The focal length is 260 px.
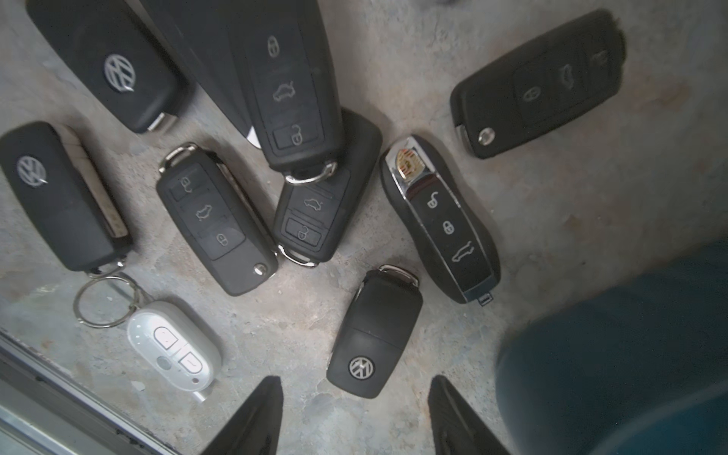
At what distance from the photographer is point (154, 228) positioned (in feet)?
0.46

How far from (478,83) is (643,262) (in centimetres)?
12.6

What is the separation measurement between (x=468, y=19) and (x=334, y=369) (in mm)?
172

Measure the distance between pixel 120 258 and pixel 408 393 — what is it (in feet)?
0.58

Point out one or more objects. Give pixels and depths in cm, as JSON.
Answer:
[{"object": "black car key", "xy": [374, 334], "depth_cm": 13.0}, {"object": "storage box", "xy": [614, 355], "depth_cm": 9.9}]

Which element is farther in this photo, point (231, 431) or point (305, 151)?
point (305, 151)

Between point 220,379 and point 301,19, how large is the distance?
0.18m

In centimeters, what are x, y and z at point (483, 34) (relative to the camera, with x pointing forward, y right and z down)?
(11.7, 6.0, -8.7)

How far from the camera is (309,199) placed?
0.12m

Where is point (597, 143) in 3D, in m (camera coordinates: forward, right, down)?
(0.124, 0.118, -0.043)

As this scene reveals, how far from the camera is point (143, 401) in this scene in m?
0.17

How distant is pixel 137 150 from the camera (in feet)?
0.43

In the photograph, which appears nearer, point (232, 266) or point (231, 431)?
point (231, 431)

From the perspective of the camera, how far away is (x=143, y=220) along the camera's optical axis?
0.460 ft

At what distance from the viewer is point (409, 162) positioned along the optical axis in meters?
0.12

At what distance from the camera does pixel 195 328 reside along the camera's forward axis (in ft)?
0.49

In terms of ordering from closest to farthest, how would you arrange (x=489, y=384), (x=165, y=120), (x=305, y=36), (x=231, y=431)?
(x=231, y=431) → (x=305, y=36) → (x=165, y=120) → (x=489, y=384)

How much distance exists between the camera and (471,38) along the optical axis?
118mm
